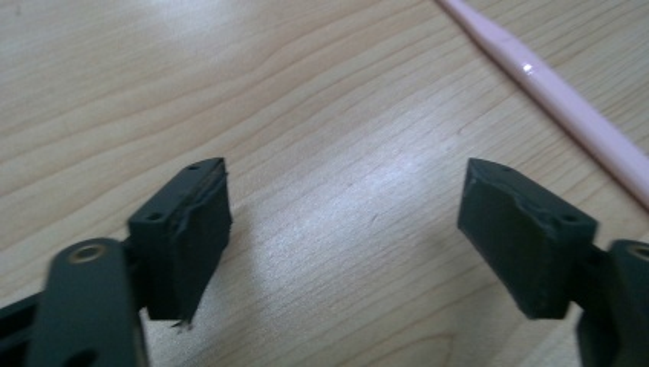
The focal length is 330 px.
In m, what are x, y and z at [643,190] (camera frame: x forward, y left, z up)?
(0.120, -0.116, -0.002)

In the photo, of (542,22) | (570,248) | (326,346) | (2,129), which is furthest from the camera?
(542,22)

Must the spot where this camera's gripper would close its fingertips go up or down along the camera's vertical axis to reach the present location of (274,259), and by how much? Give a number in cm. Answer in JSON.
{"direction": "down", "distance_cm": 2.3}

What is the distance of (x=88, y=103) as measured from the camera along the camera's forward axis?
0.436ft

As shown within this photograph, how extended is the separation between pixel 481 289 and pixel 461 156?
49 mm

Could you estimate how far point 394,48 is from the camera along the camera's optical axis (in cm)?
14.8

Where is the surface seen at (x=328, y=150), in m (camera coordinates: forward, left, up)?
(0.126, -0.001, 0.013)

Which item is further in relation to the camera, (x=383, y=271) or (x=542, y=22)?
(x=542, y=22)

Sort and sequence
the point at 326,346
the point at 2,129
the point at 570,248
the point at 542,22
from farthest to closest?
the point at 542,22 → the point at 2,129 → the point at 326,346 → the point at 570,248

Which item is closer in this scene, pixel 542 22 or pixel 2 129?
pixel 2 129

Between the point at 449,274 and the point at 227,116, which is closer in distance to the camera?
the point at 449,274

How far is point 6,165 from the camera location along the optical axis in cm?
12.1

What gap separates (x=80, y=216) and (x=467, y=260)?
132mm

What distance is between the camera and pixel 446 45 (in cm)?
15.0

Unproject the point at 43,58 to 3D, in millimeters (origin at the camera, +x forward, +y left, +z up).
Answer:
(142, 121, 54)

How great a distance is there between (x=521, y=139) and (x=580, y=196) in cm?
2.9

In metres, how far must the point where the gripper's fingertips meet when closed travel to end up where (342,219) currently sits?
0.012

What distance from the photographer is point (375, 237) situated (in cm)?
11.3

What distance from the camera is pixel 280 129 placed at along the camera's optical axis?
130 millimetres

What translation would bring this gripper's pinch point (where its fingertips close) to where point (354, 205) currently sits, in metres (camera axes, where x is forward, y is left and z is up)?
(0.006, -0.001, -0.006)

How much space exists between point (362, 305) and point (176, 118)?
98 mm

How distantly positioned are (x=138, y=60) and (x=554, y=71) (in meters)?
0.182

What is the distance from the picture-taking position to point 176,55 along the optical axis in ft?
0.473

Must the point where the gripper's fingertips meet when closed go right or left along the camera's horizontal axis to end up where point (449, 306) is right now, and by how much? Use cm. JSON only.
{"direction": "right", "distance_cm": 2.9}

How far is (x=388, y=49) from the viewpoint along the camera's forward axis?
0.486ft

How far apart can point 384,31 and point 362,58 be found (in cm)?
2.1

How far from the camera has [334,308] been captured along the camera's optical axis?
10.3 cm
